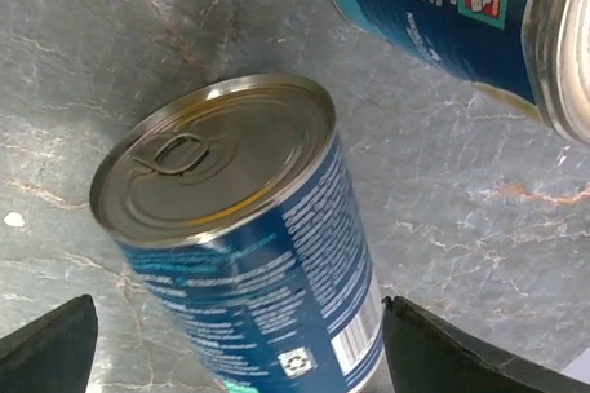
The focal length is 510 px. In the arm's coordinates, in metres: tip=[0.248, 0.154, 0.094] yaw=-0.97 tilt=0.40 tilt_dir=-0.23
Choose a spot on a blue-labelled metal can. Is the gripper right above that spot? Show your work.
Blue-labelled metal can: at (546, 25)
Going straight down, the gripper lands at: (233, 303)
Gap right in the image ≈ 0.056 m
Gap up in the image ≈ 0.080 m
Image right, in the arm's axes = (cos(yaw), sin(yaw)) = (cos(-0.97), sin(-0.97)) = (0.565, -0.825)
Image up, in the arm's axes = (-sin(yaw), cos(yaw)) = (0.825, 0.565)
Move = gap right × image right + gap up × image up = 0.056 × (0.565, -0.825) + 0.080 × (0.825, 0.565) = (0.098, -0.001) m
Goal = tip + move = (0.248, 0.154) + (0.098, -0.001) = (0.346, 0.153) m
Length of the move = √(0.098² + (-0.001)²) = 0.098 m
Lined up (within 0.02 m)? 0.098 ≥ 0.02, so no
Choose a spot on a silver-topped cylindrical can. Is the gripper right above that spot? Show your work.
Silver-topped cylindrical can: at (225, 199)
Going straight down, the gripper lands at: (233, 303)
Gap right in the image ≈ 0.001 m
Gap up in the image ≈ 0.030 m
Image right, in the arm's axes = (cos(yaw), sin(yaw)) = (cos(-0.97), sin(-0.97)) = (0.565, -0.825)
Image up, in the arm's axes = (-sin(yaw), cos(yaw)) = (0.825, 0.565)
Move = gap right × image right + gap up × image up = 0.001 × (0.565, -0.825) + 0.030 × (0.825, 0.565) = (0.025, 0.016) m
Goal = tip + move = (0.248, 0.154) + (0.025, 0.016) = (0.273, 0.170) m
Length of the move = √(0.025² + 0.016²) = 0.030 m
Lined up (within 0.02 m)? 0.030 ≥ 0.02, so no
